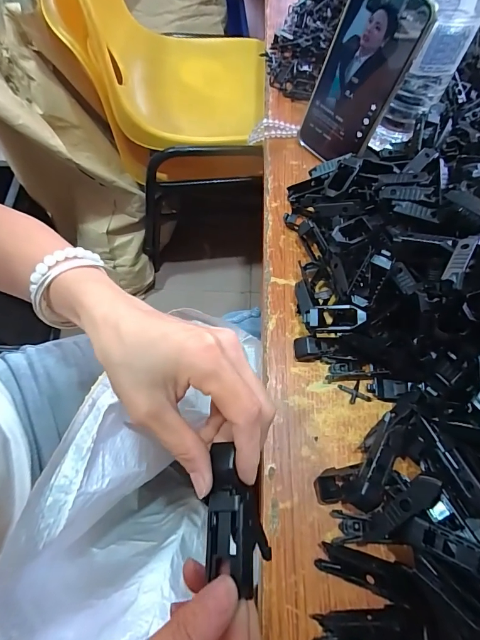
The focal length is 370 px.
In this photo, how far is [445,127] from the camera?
0.35m

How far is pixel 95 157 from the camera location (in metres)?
0.73

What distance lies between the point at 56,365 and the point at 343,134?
0.40 metres

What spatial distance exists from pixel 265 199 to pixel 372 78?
6.01 inches

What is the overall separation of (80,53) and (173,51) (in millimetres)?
269

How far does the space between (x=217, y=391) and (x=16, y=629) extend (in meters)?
0.21

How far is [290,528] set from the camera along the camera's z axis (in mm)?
277

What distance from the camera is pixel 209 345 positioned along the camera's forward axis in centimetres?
18.8

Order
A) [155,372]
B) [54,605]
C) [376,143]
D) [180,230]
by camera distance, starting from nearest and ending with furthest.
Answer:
[155,372]
[54,605]
[376,143]
[180,230]

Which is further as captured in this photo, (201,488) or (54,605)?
(54,605)

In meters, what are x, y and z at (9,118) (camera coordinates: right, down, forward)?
(-0.356, -0.317, 0.565)

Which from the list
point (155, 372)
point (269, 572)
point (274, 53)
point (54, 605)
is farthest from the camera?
point (274, 53)

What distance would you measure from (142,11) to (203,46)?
0.30 m

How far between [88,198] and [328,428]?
713 mm

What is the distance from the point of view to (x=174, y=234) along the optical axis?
0.89m

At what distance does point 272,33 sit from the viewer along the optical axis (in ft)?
1.58

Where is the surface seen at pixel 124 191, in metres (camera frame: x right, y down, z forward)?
(-0.236, -0.272, 0.755)

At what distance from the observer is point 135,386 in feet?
0.66

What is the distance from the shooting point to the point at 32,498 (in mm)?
259

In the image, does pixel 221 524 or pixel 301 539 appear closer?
pixel 221 524

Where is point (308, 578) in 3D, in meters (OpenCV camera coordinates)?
(0.049, 0.175, 0.267)

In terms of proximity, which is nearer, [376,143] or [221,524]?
[221,524]

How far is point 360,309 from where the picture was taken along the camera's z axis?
0.29 meters
